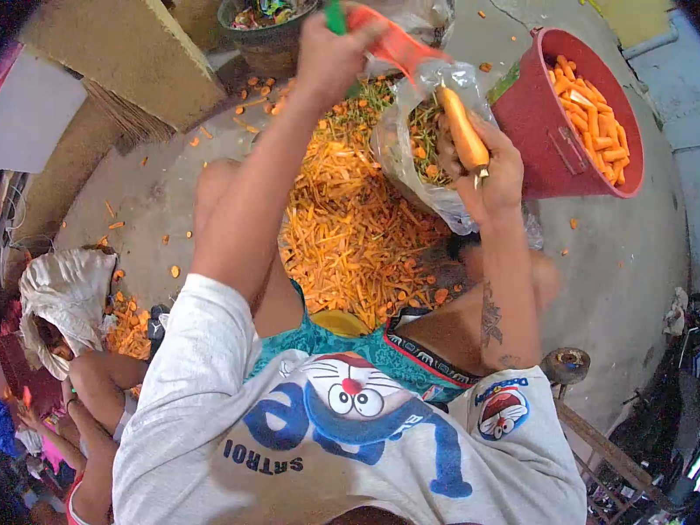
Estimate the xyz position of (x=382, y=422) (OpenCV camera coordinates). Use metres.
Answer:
(0.033, 0.168, 0.245)

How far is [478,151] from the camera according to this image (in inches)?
8.92

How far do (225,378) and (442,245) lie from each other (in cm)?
80.3

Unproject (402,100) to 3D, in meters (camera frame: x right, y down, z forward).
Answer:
(0.113, -0.355, 0.505)

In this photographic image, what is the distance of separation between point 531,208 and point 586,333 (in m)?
0.81

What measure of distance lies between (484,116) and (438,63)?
15.8 cm

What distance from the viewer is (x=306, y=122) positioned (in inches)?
9.22

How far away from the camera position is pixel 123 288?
0.83 meters

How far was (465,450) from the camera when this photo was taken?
0.20 meters

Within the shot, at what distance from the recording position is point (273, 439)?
7.10 inches

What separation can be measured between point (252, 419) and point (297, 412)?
0.05 meters

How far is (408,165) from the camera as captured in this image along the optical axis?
531 mm

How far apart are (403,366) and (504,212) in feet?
1.01

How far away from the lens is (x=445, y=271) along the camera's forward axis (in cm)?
88.0

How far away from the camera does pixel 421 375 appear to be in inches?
16.10

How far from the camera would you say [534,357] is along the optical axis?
280 millimetres

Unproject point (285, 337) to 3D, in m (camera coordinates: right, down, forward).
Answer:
(-0.103, 0.118, 0.406)
